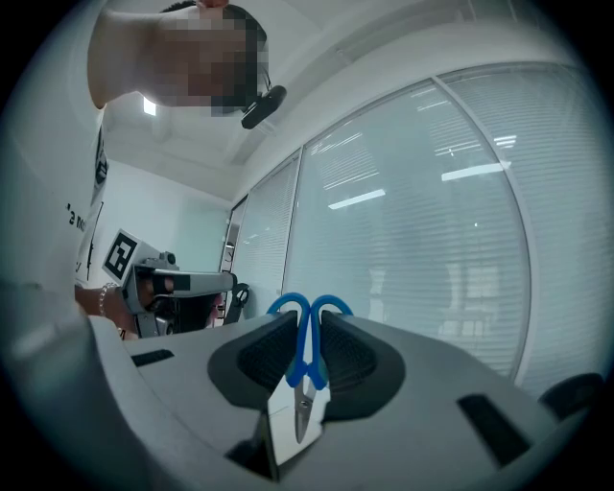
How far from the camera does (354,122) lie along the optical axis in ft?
2.440

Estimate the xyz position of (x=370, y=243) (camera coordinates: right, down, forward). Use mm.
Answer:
(246, -1, 544)

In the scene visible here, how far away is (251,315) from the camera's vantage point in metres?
1.050

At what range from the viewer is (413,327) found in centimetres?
36.6

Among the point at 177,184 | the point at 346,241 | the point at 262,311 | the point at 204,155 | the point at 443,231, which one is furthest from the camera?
the point at 204,155

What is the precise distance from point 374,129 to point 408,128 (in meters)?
0.191

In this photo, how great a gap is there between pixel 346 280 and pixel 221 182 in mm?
2775

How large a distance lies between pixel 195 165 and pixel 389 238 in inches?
120.35

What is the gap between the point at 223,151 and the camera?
2286 millimetres

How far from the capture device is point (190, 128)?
162.4 cm

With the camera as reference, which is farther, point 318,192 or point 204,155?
point 204,155

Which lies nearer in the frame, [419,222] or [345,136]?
[419,222]

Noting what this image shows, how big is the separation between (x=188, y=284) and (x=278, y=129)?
2219 mm

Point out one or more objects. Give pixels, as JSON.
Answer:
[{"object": "scissors", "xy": [304, 351]}]

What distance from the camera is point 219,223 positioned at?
225.1 cm

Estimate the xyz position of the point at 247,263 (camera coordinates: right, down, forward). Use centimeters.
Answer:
(-57.2, 18.8, 130.5)

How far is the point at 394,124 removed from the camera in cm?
54.2

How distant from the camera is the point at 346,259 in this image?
60.6cm
